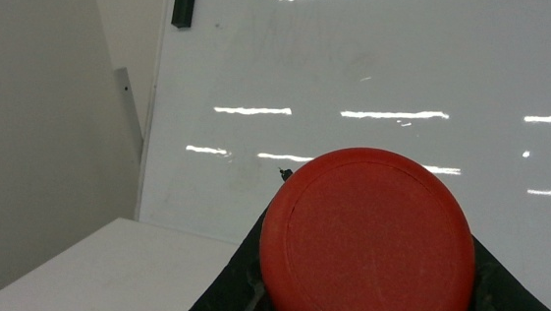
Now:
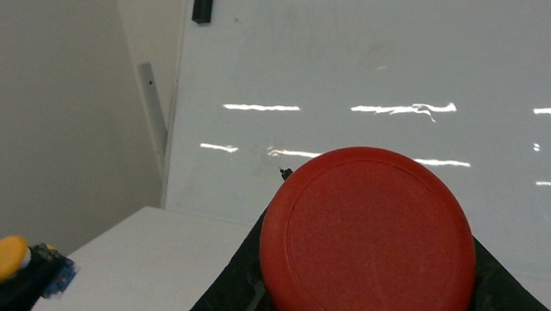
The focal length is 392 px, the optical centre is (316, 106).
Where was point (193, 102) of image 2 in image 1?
[172, 110]
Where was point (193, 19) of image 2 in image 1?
[173, 23]
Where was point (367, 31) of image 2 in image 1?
[353, 37]
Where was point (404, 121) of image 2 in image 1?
[393, 128]
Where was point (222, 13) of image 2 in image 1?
[203, 17]
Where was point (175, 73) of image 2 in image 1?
[153, 79]
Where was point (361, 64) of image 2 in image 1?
[346, 71]
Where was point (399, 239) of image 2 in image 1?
on the gripper
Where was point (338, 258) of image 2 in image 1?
on the gripper
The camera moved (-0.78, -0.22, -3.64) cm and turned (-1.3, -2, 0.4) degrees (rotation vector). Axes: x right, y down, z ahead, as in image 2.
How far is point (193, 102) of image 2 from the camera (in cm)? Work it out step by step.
Match in image 1: (172, 110)
Lens distortion: small
With the camera's turn undone = (172, 110) rotated by (1.3, 2, -0.4) degrees = (187, 102)
Shift in x = 187 - 193 = -6 px, too small to triangulate
Depth ~ 110.9 cm
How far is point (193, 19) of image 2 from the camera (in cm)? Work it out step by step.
Match in image 1: (173, 23)
Lens distortion: small
With the camera's turn undone = (173, 23) rotated by (1.3, 2, -0.4) degrees = (187, 16)
Shift in x = 187 - 193 = -6 px, too small to triangulate
Depth ~ 111.0 cm
